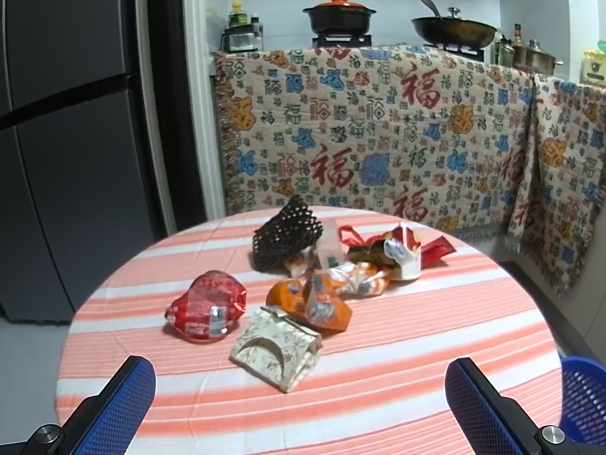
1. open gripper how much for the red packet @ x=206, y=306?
about 100 mm
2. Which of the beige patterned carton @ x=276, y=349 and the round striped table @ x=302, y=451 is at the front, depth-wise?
the round striped table
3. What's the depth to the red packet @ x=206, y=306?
about 411 mm
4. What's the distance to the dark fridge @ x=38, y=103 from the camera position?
about 689 mm
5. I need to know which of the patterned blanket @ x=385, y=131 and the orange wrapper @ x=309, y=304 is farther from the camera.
the patterned blanket
